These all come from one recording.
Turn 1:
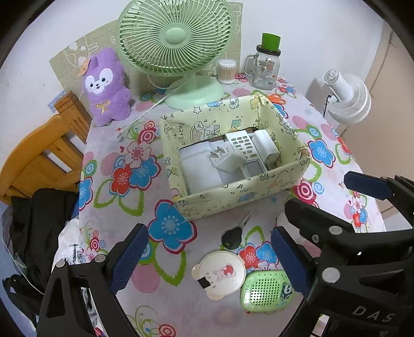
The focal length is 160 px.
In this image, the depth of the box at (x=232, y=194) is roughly 19cm.
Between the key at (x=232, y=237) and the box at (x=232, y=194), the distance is 9cm.
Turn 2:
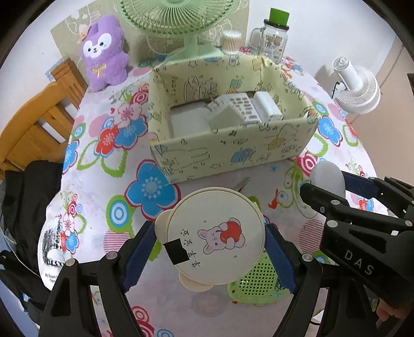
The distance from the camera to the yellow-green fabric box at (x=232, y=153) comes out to 17cm.
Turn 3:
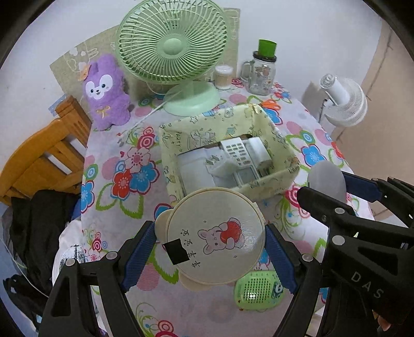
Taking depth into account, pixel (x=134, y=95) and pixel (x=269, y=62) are 44cm apart.
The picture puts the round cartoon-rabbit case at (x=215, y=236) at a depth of 11cm.
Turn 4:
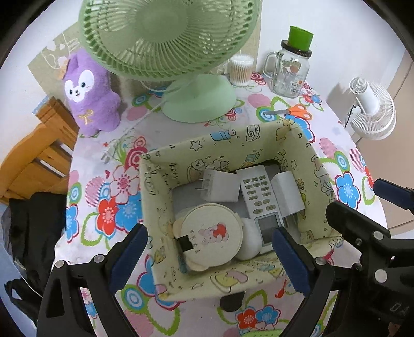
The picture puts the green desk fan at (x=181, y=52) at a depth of 14cm.
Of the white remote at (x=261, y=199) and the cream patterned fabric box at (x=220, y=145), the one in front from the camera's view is the cream patterned fabric box.
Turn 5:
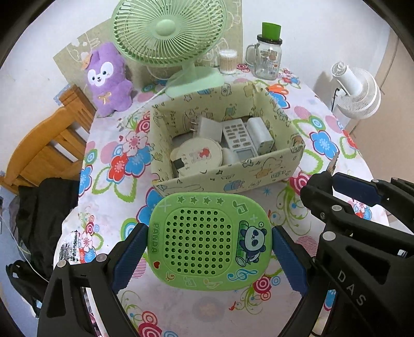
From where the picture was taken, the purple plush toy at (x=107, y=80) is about 30cm away.
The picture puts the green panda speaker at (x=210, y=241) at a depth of 10cm.
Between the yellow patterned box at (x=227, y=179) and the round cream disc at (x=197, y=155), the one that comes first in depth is the yellow patterned box.
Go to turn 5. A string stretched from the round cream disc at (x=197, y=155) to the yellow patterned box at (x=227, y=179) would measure 7cm.
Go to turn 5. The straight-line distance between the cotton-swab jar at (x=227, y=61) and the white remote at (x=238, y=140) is 31cm.
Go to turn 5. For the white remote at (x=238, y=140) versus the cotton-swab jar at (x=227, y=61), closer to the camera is the white remote.
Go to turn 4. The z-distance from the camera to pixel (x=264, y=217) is 20cm.
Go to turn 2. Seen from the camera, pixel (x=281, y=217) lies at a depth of 21cm.
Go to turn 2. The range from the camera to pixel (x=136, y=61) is 36cm.
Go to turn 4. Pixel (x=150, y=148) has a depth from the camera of 29cm.
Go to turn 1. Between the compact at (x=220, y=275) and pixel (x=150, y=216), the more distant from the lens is pixel (x=150, y=216).
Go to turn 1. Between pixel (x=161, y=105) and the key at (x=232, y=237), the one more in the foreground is the key at (x=232, y=237).
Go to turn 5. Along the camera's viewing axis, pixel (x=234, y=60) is 37cm out.
